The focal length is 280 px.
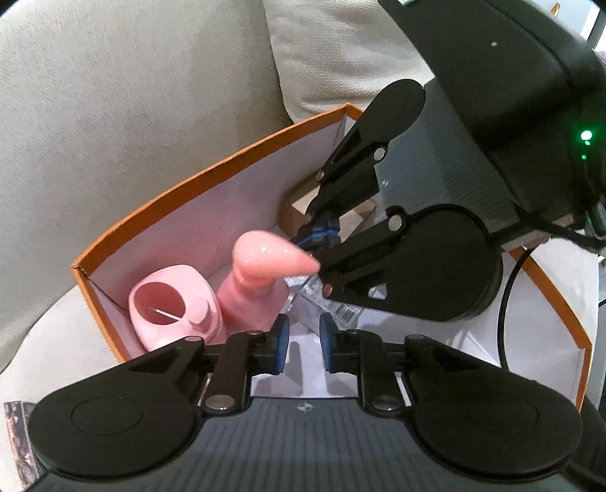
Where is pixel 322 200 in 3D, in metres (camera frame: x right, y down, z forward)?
(0.009, -0.029, 0.160)

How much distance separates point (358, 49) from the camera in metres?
0.224

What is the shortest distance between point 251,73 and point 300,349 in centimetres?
27.7

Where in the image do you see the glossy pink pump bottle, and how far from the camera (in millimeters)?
(261, 273), 136 millimeters

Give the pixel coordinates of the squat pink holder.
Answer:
[176,305]

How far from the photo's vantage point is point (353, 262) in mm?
132

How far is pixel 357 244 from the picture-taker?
127 millimetres

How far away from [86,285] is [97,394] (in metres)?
0.073

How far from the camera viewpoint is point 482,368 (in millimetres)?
64

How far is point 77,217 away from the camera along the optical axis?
0.192 metres

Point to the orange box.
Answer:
(197, 178)

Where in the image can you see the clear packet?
[333,307]

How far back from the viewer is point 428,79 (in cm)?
28.4

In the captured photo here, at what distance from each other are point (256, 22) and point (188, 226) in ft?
0.798

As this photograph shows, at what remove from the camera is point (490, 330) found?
21.6 centimetres

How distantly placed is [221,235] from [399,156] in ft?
0.423

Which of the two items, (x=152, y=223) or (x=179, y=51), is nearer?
(x=152, y=223)

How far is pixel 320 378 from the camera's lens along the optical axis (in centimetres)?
19.6

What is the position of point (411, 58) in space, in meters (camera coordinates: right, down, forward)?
(0.127, -0.229, 0.263)

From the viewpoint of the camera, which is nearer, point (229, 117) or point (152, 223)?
point (152, 223)

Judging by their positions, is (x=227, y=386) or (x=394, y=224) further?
(x=394, y=224)
